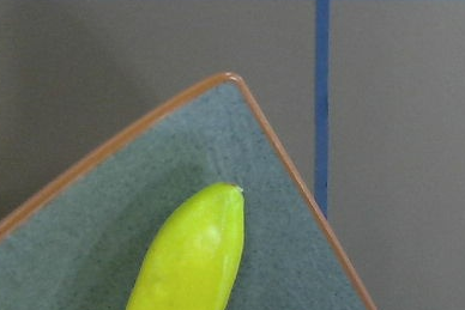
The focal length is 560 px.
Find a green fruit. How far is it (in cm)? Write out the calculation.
Position in the image: (180, 295)
Opposite edges: (143, 263), (228, 295)
Apparent size = sqrt((228 - 143)^2 + (295 - 263)^2) = 91 px
Actual size ≈ 3.1 cm
Distance from the camera = focal length * actual size / apparent size = 560 * 3.1 / 91 = 19.1 cm
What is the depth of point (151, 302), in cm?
18.3
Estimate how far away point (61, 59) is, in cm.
22.9
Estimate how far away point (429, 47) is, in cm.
37.0
